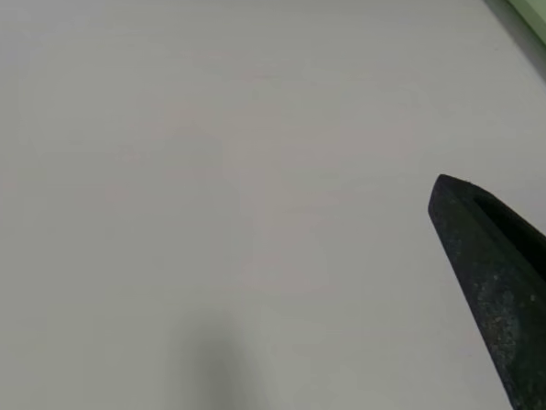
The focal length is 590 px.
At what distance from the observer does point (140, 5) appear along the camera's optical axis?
36.2cm

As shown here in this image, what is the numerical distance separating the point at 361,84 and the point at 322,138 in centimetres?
5.1

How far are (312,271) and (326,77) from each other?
131 millimetres

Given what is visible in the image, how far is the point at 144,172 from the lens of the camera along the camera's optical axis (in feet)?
0.833

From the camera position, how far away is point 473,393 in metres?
0.198

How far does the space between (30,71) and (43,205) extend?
106 millimetres

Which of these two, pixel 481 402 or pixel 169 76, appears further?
pixel 169 76

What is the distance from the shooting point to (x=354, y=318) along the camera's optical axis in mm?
212

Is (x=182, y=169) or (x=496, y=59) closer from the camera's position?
(x=182, y=169)

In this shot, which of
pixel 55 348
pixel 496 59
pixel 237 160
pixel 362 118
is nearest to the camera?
pixel 55 348

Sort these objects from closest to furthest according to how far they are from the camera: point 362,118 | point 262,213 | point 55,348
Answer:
point 55,348 < point 262,213 < point 362,118

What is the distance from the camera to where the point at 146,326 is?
199 millimetres

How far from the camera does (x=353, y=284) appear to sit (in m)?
0.224

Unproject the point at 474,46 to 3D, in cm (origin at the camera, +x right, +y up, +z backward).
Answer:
(11.0, 8.8, -35.5)

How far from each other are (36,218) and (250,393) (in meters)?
0.112

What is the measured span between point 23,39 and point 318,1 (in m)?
0.183

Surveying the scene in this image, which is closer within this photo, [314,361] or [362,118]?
[314,361]

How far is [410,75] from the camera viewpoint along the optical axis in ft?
1.077

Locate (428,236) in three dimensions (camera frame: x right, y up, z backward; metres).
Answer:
(0.059, -0.012, -0.245)

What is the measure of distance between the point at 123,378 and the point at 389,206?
130mm

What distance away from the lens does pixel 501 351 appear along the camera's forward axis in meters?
0.107

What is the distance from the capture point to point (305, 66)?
0.326 meters

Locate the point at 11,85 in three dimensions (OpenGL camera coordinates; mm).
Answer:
(-137, 63, -292)
